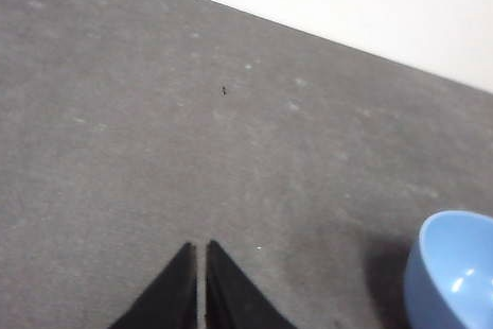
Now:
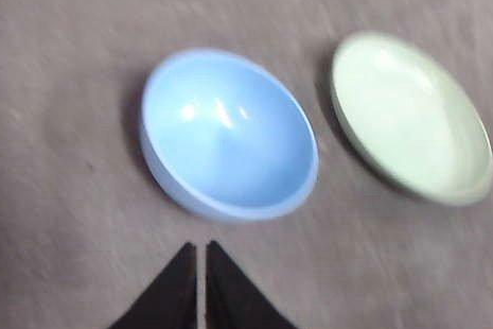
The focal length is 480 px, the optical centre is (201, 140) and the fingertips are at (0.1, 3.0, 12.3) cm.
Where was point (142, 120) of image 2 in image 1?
[416, 264]
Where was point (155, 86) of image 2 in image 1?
[424, 229]
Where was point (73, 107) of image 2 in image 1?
[315, 256]
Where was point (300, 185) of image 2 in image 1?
out of view
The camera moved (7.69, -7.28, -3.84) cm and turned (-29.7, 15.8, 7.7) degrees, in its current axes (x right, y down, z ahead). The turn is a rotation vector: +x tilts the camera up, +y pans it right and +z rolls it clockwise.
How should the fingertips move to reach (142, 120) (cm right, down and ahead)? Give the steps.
In image 1: (416, 264)
Lens distortion: small
Corrected for the turn = (416, 264) rotated by (29.7, -15.8, -7.7) degrees = (268, -11)
Shift in y = -11 - 120 = -131 px
Pixels from centre = -11 - 140 = -151 px
Depth = (focal length * move down - pixels from centre * move ahead) / shift = (480 * (-7.28) - (-151) * (-3.84)) / (-131) = (-3494.4 - 579.84) / (-131) = -4074.24 / (-131) = 31.1 cm
Right of the camera = (x - centre x) * depth / focal length = (142 - 201) * 31.1 / 480 = -3.8 cm
Down from the camera = (y - centre y) * depth / focal length = (120 - 140) * 31.1 / 480 = -1.3 cm
Offset = (right, down, depth) - fingertips = (-3.8, -1.3, 31.1) - (0.1, 3.0, 12.3) = (-3.9, -4.3, 18.8) cm
Between the fingers? no
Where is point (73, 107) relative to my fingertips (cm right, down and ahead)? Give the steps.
In image 1: (315, 256)
Lens distortion: small
Corrected for the turn = (315, 256) rotated by (29.7, -15.8, -7.7) degrees = (176, -7)
Shift in y = -7 - 107 = -114 px
Pixels from centre = -7 - 140 = -147 px
Depth = (focal length * move down - pixels from centre * move ahead) / shift = (480 * (-7.28) - (-147) * (-3.84)) / (-114) = (-3494.4 - 564.48) / (-114) = -4058.88 / (-114) = 35.6 cm
Right of the camera = (x - centre x) * depth / focal length = (73 - 201) * 35.6 / 480 = -9.5 cm
Down from the camera = (y - centre y) * depth / focal length = (107 - 140) * 35.6 / 480 = -2.4 cm
Offset = (right, down, depth) - fingertips = (-9.5, -2.4, 35.6) - (0.1, 3.0, 12.3) = (-9.6, -5.4, 23.3) cm
Between the fingers? no
